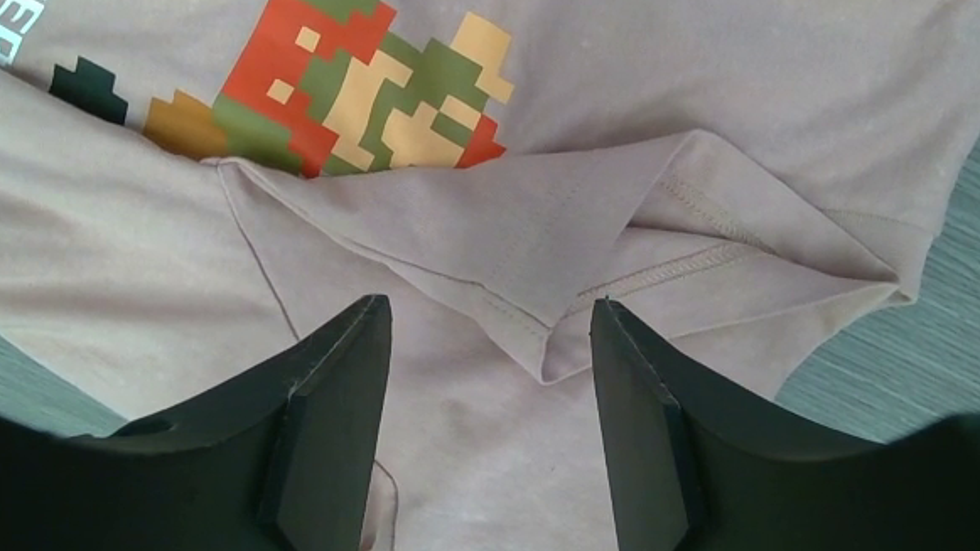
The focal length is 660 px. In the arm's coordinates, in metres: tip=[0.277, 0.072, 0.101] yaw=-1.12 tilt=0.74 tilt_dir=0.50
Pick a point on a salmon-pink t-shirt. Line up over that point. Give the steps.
Salmon-pink t-shirt: pixel (717, 32)
Spot straight below the gripper: (501, 258)
Offset right in the picture ≈ 0.069 m
Offset up in the picture ≈ 0.074 m
Picture right, in the arm's axes = (cos(yaw), sin(yaw)) = (cos(-1.12), sin(-1.12)) = (0.436, -0.900)
Picture up, in the arm's axes = (-sin(yaw), cos(yaw)) = (0.900, 0.436)
Move = offset right × picture right + offset up × picture up = 0.069 × (0.436, -0.900) + 0.074 × (0.900, 0.436) = (0.097, -0.030) m
New position = tip + move = (0.277, 0.072) + (0.097, -0.030) = (0.374, 0.042) m
Distance to move = √(0.097² + (-0.030)²) = 0.102 m
Lined up before the move (within 0.02 m)? 0.102 ≥ 0.02, so no
